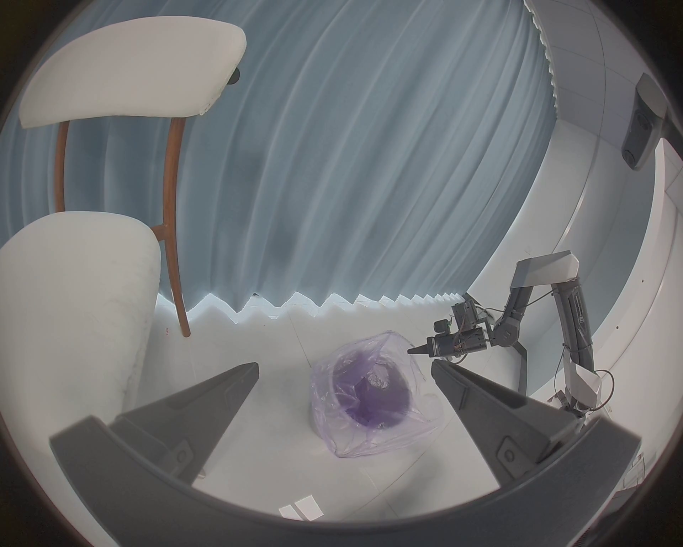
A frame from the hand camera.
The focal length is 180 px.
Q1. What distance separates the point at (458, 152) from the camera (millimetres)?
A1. approx. 672 millimeters

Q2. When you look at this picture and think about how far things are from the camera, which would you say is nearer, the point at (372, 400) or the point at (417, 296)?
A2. the point at (372, 400)

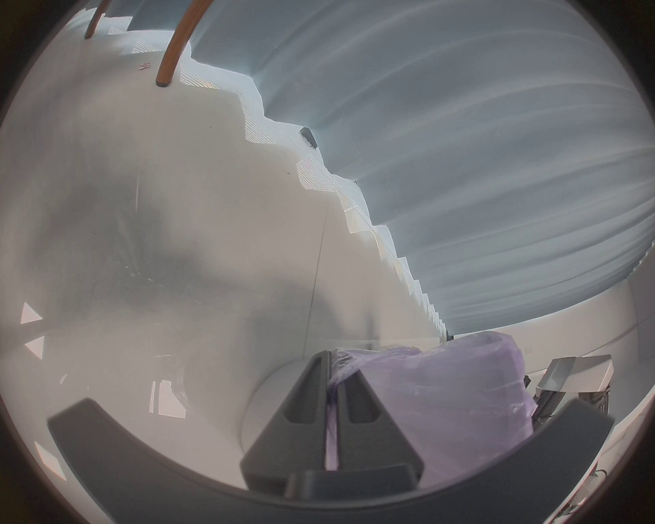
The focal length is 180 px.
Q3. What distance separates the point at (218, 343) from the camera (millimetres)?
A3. approx. 163 millimeters

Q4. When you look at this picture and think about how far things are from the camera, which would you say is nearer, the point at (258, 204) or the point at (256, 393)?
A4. the point at (256, 393)

